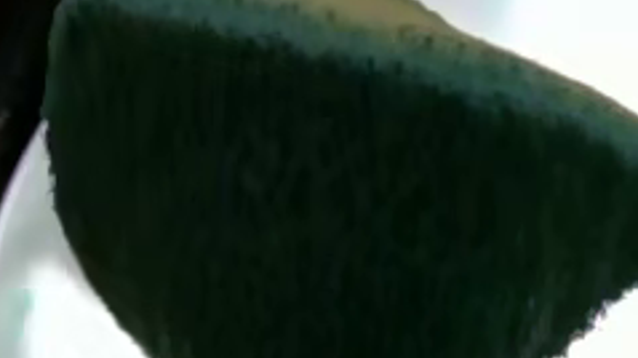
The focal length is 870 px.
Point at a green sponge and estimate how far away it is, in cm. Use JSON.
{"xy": [367, 209], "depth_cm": 6.9}
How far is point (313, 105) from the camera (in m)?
0.067
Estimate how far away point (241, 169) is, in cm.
7.0
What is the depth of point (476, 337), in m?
0.071
